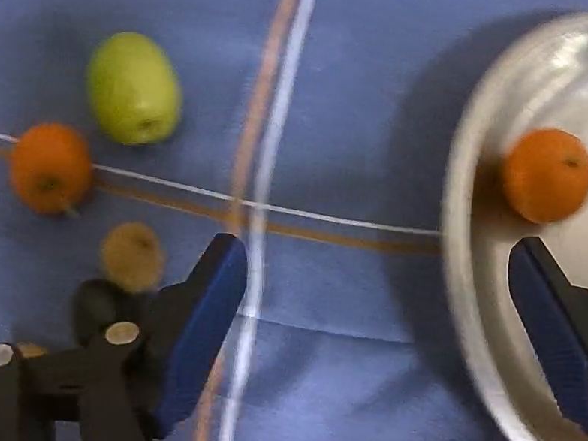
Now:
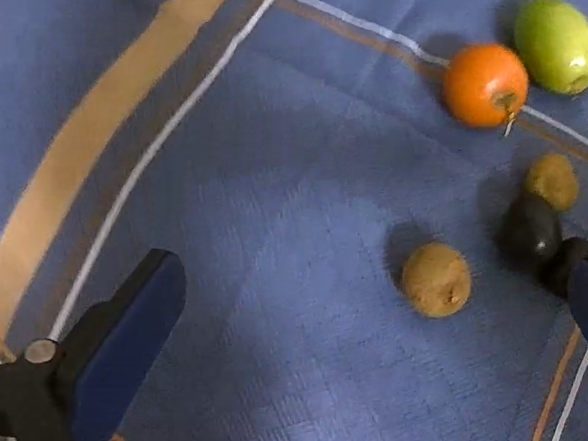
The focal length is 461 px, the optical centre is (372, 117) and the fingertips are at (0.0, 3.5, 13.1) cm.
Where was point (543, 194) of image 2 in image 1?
[108, 277]
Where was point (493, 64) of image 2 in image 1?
[27, 150]
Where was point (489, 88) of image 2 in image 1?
[25, 178]
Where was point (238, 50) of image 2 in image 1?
out of view
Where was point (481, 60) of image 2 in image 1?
[21, 148]
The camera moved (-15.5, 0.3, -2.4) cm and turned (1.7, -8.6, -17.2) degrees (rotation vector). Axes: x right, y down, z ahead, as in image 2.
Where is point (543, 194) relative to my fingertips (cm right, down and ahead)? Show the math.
Match in image 1: (108, 277)
Lens distortion: too large to triangulate
Estimated depth ≈ 17.5 cm
Right of the camera ≈ 6.9 cm
Down from the camera ≈ 3.1 cm
From the fingertips = (right, down, depth) - fingertips = (6.9, 3.1, 17.5) - (0.0, 3.5, 13.1) = (6.9, -0.4, 4.4) cm
Between the fingers? no
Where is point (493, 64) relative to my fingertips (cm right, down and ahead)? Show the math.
Match in image 1: (27, 150)
Lens distortion: too large to triangulate
Estimated depth ≈ 18.0 cm
Right of the camera ≈ 4.9 cm
Down from the camera ≈ -2.1 cm
From the fingertips = (right, down, depth) - fingertips = (4.9, -2.1, 18.0) - (0.0, 3.5, 13.1) = (4.9, -5.6, 4.9) cm
Between the fingers? no
